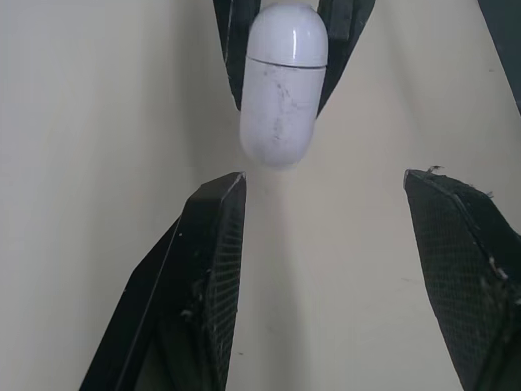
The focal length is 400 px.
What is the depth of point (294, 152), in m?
0.104
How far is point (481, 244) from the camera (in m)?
0.065
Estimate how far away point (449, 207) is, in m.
0.075
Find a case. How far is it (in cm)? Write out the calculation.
Pixel: (282, 86)
Edge pixels: (273, 166), (293, 4)
Span in pixels = sqrt((293 - 273)^2 + (166 - 4)^2) = 163 px
True span ≈ 4.1 cm
Depth = focal length * true span / span in pixels = 400 * 4.1 / 163 = 10.1 cm
